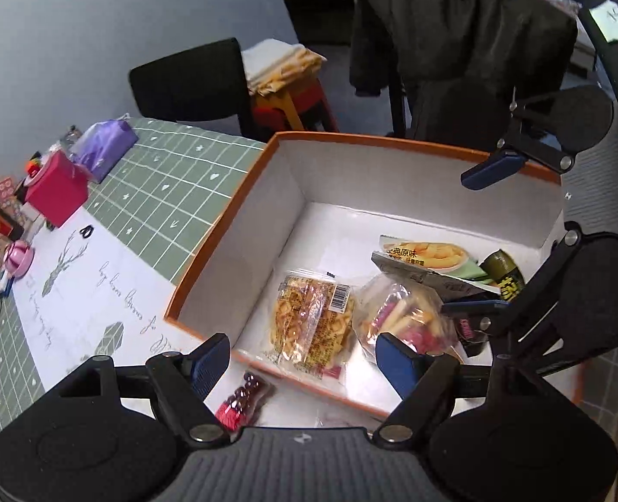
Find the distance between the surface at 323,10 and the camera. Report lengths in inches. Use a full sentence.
The surface at 323,10 has a depth from the camera of 102.6 inches.

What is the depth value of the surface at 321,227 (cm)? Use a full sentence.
The camera sees the surface at 321,227 at a depth of 37.0 centimeters.

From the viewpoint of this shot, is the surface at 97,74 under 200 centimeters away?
yes

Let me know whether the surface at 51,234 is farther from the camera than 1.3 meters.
no

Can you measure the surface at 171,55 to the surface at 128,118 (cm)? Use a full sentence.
The segment joining the surface at 171,55 and the surface at 128,118 has a length of 27.2 centimeters.

